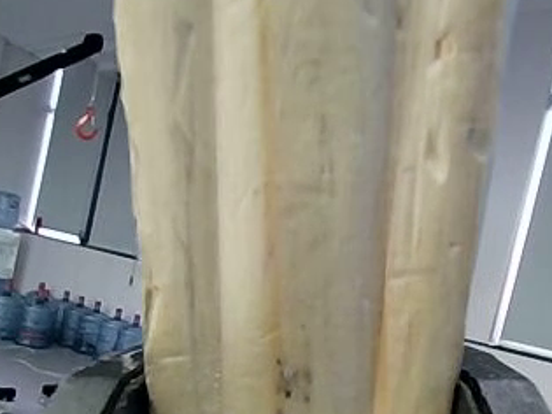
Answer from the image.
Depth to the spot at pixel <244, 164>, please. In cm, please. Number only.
6.6

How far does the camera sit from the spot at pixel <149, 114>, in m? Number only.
0.069

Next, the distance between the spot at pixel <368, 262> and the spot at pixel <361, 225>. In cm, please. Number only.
0.5

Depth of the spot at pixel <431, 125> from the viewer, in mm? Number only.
65

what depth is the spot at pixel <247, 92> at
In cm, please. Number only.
6.6

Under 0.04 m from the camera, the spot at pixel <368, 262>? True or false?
false

